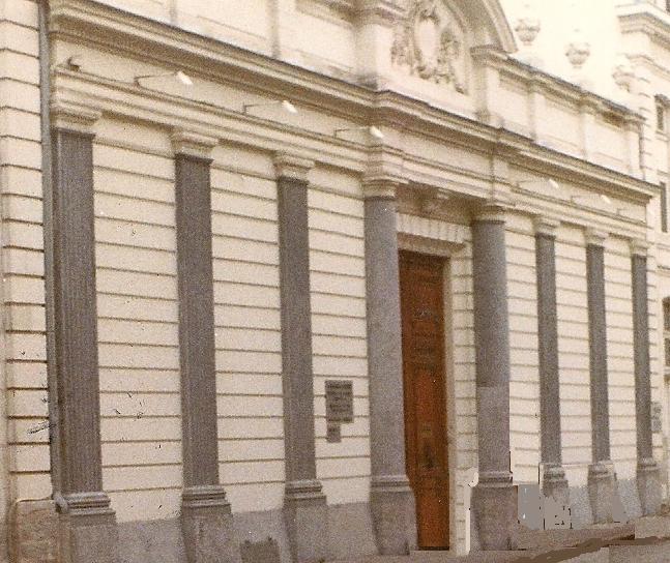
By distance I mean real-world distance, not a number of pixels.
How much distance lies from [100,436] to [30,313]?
6.01ft

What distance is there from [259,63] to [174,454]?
5084 millimetres

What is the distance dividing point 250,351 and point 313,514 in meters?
2.41

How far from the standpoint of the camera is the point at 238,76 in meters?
23.5

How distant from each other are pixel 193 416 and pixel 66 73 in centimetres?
455

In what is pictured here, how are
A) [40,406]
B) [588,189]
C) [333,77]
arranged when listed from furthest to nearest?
1. [588,189]
2. [333,77]
3. [40,406]

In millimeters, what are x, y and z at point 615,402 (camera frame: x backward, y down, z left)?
(-36312, 2332, -5424)

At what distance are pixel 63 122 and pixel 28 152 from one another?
0.71 meters

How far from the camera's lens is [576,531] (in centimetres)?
3209

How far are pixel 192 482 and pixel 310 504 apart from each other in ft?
8.33

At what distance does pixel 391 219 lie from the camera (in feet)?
88.4

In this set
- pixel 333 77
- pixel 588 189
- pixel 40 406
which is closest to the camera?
pixel 40 406

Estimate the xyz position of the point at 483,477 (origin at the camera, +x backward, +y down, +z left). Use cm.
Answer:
(-2981, 311, -235)

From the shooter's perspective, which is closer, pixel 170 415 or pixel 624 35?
pixel 170 415

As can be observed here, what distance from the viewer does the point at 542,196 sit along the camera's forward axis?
1299 inches

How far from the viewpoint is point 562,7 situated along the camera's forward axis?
36.7m

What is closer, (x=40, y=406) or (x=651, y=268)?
(x=40, y=406)

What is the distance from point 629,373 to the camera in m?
37.2

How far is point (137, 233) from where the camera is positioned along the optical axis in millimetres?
21875

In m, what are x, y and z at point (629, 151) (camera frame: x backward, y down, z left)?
(-37.53, -2.60, -5.87)

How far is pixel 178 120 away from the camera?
74.0 feet

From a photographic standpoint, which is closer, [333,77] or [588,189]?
[333,77]

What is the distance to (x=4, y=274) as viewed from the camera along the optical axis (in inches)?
779
